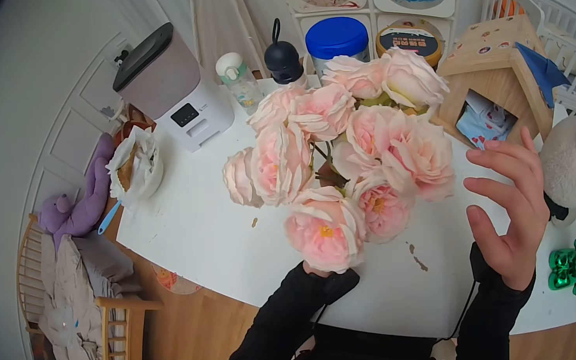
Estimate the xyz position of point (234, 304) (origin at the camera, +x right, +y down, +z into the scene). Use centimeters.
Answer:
(-34.1, 73.1, 126.5)

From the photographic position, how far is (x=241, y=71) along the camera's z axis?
506 mm

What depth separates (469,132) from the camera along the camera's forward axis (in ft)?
1.17

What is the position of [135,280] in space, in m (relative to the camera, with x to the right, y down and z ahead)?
(-1.314, 0.813, 1.581)

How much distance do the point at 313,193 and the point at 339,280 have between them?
20.2cm

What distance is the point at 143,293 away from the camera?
58.50 inches

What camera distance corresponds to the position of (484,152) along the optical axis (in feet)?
0.41

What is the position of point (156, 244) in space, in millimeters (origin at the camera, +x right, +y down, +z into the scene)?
(-389, 180, 603)

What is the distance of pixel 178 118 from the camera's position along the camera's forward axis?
550 mm

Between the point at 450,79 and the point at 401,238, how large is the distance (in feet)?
1.01

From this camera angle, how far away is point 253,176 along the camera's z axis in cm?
23.8

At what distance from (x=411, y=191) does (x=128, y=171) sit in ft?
2.18

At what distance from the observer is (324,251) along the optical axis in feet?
0.70

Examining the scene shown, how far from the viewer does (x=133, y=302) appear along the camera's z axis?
51.71 inches

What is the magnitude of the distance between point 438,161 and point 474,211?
0.185ft

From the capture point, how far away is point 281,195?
0.20 meters
